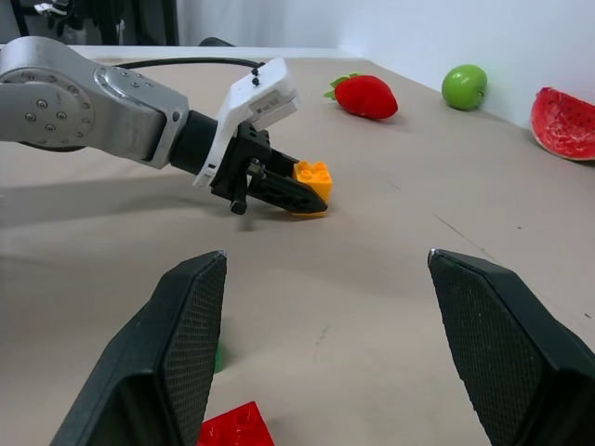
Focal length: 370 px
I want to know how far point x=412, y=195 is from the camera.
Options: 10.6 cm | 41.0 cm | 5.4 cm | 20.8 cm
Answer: 41.0 cm
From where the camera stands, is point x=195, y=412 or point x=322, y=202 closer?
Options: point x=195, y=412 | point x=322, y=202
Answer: point x=195, y=412
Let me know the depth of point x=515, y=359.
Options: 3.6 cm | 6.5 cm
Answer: 6.5 cm
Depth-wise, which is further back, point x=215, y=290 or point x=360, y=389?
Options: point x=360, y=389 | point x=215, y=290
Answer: point x=360, y=389
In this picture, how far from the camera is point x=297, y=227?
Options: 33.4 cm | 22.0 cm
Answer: 33.4 cm
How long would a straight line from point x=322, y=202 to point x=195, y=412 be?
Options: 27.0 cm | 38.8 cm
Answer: 27.0 cm
